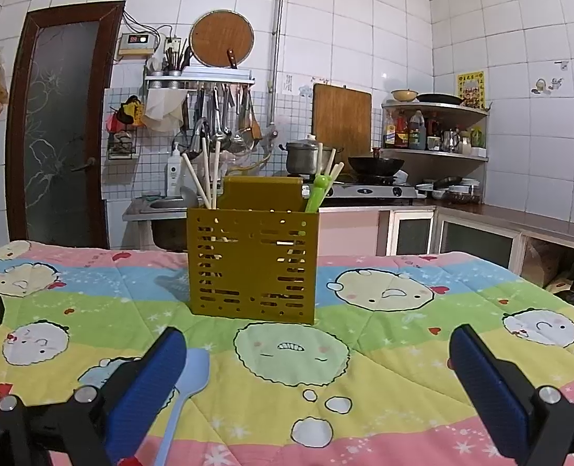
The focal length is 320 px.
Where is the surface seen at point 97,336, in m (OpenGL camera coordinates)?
(-0.211, -0.113, -0.298)

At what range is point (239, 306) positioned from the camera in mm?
371

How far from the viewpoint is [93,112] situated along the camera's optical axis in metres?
1.409

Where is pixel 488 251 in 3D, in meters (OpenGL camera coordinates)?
(0.962, -0.089, -1.327)

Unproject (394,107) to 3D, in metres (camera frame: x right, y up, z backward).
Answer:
(0.731, 0.873, -2.022)

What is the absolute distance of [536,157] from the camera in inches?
58.25

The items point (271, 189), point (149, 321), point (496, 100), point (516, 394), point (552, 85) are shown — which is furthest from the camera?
point (496, 100)

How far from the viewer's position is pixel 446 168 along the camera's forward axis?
6.951ft

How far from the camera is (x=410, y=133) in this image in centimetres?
200.2

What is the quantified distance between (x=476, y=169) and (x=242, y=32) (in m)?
1.756

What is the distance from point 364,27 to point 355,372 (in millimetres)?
2293

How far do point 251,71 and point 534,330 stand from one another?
5.943 ft

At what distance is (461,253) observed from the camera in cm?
57.9

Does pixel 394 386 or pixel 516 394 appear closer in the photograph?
pixel 516 394

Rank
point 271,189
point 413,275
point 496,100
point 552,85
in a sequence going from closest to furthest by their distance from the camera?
1. point 271,189
2. point 413,275
3. point 552,85
4. point 496,100

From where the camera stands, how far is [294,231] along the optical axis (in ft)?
1.150

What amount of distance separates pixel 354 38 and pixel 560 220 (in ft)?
5.802

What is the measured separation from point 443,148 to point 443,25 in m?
1.167

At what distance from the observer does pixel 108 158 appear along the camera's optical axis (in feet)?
4.433

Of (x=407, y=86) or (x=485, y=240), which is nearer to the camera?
(x=485, y=240)

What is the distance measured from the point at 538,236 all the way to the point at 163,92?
6.102 feet

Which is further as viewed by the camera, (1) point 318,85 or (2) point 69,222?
(1) point 318,85

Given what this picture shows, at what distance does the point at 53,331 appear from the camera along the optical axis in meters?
0.288
